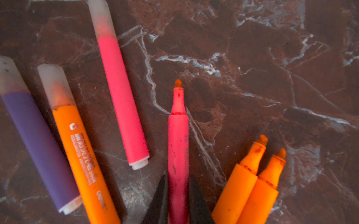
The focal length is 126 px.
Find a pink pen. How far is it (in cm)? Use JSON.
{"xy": [120, 101], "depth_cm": 9.4}
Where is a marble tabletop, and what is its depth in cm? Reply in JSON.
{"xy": [252, 77], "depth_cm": 10.3}
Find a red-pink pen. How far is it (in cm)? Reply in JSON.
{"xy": [178, 135], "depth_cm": 8.5}
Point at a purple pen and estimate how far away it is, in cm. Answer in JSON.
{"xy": [38, 145], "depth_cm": 9.5}
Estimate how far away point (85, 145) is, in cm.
9.6
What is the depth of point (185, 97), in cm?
10.4
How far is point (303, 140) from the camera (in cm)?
9.7
